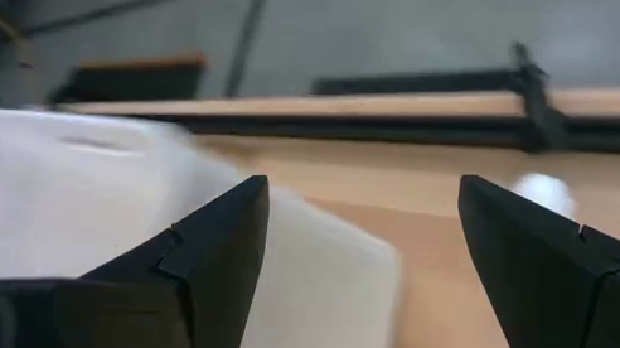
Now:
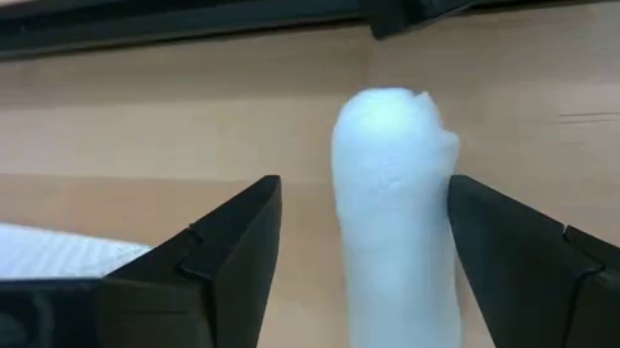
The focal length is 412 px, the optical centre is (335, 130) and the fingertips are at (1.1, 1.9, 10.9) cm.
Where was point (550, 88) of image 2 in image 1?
[617, 191]
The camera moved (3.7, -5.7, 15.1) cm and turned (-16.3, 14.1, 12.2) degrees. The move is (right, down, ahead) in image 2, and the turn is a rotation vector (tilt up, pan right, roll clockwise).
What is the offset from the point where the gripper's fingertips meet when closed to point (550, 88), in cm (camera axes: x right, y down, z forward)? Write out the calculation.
Match in image 1: (617, 191)
Lens distortion: too large to triangulate
Depth: about 11.7 cm
Right of the camera = (x - centre x) * depth / focal length = (550 - 335) * 11.7 / 412 = 6.1 cm
Down from the camera = (y - centre y) * depth / focal length = (88 - 130) * 11.7 / 412 = -1.2 cm
Offset = (right, down, depth) - fingertips = (6.1, -1.2, 11.7) - (1.1, 1.9, 10.9) = (5.0, -3.1, 0.8) cm
Would the fingertips close on that exact spot? no
